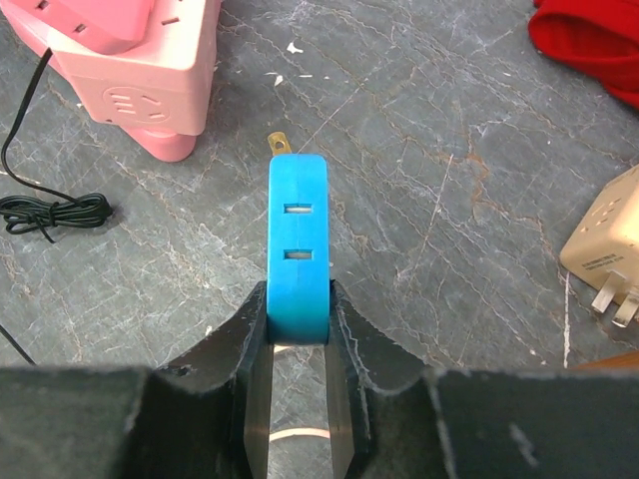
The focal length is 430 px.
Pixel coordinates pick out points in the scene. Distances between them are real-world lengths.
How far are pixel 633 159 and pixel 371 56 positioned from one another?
165mm

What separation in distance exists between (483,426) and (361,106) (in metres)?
0.253

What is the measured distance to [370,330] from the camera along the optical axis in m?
0.098

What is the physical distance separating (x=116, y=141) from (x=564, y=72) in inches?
11.00

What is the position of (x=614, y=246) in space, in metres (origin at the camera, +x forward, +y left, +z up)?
(0.191, -0.128, -0.003)

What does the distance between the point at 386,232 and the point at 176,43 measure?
0.141 meters

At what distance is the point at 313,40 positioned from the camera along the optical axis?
279 mm

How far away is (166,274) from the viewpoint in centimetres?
23.8

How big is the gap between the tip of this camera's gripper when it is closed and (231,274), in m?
0.098

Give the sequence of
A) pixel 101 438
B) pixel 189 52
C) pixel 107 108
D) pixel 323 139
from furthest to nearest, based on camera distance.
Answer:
pixel 323 139, pixel 107 108, pixel 189 52, pixel 101 438

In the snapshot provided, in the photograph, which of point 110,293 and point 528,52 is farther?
point 528,52

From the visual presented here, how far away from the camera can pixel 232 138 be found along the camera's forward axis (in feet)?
0.856

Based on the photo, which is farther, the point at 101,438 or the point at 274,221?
the point at 274,221

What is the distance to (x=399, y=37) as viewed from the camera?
278 millimetres

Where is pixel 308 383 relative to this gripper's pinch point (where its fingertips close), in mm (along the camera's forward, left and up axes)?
(73, -1, -57)

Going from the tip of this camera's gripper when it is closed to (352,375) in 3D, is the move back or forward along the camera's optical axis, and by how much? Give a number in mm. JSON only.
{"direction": "back", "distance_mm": 78}

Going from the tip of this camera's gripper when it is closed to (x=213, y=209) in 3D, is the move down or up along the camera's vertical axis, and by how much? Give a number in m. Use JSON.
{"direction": "up", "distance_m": 0.035}

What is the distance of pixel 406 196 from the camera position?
0.817ft

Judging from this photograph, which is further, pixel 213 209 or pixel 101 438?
pixel 213 209

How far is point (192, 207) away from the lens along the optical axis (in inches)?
9.81

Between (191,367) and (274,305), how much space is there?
41 mm

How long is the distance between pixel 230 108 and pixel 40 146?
121 millimetres

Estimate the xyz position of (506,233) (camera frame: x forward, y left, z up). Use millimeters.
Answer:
(242, -103, 4)

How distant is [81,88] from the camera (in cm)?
19.1

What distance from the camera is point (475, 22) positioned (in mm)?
280

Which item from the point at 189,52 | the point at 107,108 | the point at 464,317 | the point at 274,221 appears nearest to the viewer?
the point at 274,221

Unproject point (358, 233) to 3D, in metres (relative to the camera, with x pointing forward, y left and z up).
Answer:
(0.243, -0.022, 0.004)
